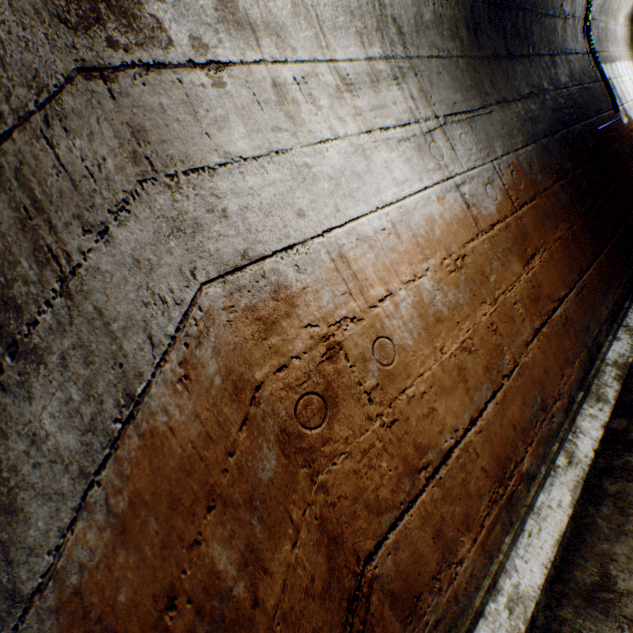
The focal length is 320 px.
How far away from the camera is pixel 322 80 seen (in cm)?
135

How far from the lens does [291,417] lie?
3.19 ft

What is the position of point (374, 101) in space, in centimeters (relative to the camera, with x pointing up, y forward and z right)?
(101, 151, 27)

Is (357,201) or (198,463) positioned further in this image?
(357,201)

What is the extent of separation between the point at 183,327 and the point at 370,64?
1539 millimetres

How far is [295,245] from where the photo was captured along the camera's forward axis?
1116 mm

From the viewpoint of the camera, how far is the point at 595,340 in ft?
6.93

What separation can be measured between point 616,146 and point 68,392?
16.3 ft

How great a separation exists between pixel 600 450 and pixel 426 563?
48.3 inches

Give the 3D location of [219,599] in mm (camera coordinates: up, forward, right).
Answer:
(-690, 779, -236)

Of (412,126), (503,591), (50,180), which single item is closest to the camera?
(50,180)

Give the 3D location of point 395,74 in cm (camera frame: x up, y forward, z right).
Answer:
(123, 163, 40)

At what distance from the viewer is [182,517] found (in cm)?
78

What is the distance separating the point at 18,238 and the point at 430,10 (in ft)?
7.69

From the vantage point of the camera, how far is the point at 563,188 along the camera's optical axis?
2.42 meters

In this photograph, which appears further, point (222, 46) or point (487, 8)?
point (487, 8)

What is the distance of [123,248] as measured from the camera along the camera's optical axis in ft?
2.78

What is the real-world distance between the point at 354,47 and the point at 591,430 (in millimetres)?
2262

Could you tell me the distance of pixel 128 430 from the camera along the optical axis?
76cm

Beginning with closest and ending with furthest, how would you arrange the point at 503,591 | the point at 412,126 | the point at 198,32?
1. the point at 198,32
2. the point at 503,591
3. the point at 412,126

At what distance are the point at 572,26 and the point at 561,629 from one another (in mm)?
4917

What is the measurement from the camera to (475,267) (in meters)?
1.62

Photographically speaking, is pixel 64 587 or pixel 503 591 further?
pixel 503 591
